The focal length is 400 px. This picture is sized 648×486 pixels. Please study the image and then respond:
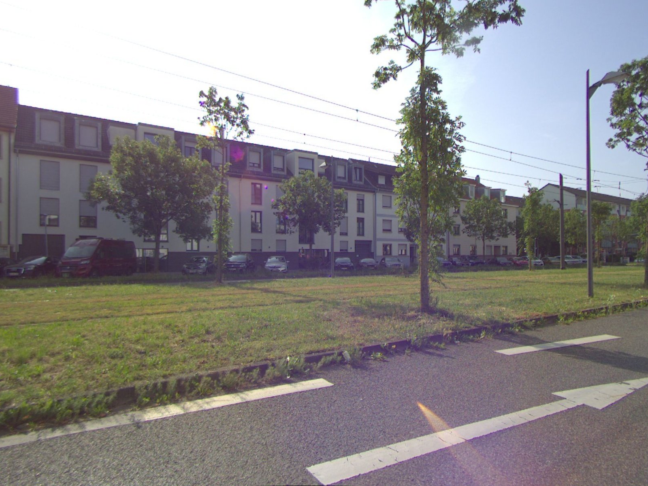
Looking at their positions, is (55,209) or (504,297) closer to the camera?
(504,297)

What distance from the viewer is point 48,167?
1208 inches

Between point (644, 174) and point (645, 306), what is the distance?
27.2 feet

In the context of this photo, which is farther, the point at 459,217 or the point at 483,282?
the point at 459,217

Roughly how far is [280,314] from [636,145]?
16470 mm

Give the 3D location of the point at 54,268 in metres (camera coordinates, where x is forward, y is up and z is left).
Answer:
(21.64, -1.36, 14.98)

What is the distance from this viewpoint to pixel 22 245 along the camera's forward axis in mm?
29571

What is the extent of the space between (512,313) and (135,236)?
33.1 meters

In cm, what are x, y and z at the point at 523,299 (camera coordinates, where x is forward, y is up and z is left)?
(989, -132, -485)

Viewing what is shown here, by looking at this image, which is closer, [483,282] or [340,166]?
[483,282]

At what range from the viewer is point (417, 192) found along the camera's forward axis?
8297 mm

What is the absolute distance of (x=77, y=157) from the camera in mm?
31686

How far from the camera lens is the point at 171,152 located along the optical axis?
25.4m

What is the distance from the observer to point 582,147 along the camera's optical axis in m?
11.9

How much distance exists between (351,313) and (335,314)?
0.42 meters

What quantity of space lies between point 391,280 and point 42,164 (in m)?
29.2

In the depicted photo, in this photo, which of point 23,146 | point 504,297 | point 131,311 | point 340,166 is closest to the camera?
point 131,311

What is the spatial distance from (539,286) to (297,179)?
2284 centimetres

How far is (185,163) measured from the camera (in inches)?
985

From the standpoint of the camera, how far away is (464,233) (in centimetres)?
6235

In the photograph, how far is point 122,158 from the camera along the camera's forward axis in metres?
24.2

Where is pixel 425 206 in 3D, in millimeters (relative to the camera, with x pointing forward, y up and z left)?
(8554, 742, -2159)

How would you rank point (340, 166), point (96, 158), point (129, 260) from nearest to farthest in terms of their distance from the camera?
point (129, 260), point (96, 158), point (340, 166)
